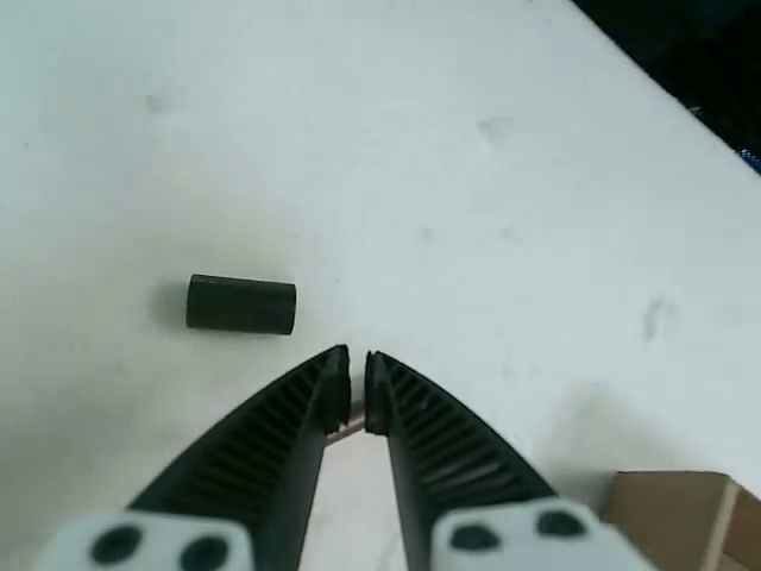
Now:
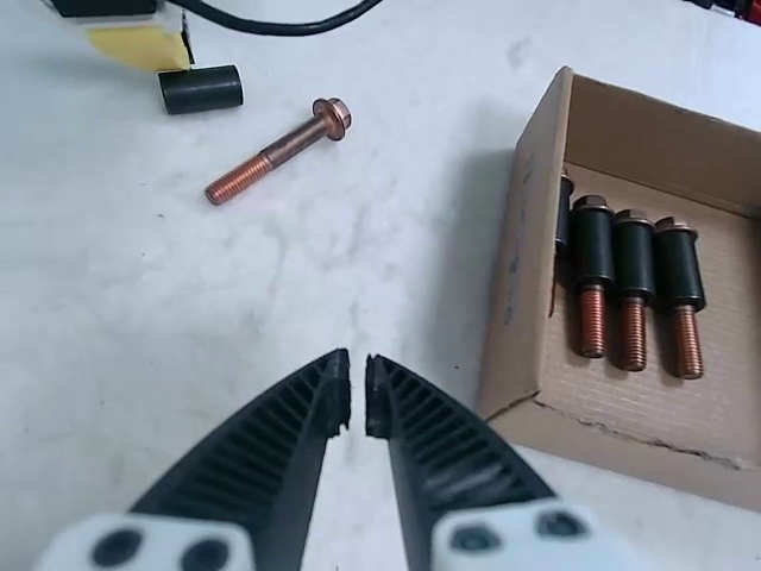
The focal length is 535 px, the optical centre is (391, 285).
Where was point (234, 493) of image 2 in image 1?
on the gripper
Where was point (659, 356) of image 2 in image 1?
out of view
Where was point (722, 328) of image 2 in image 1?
out of view
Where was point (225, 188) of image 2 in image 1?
hidden
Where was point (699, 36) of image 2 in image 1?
out of view
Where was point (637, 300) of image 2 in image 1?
out of view
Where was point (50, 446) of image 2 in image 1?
out of view
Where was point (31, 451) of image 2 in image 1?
out of view
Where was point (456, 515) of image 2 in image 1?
on the gripper
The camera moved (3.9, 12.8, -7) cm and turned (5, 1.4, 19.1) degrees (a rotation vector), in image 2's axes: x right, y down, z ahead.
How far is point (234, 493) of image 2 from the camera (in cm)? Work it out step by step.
Match in image 1: it moves with the camera, so can't triangulate
Estimated depth ~ 8.7 cm
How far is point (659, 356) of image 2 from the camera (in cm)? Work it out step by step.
Match in image 1: out of view, so can't triangulate
Estimated depth ~ 24.3 cm
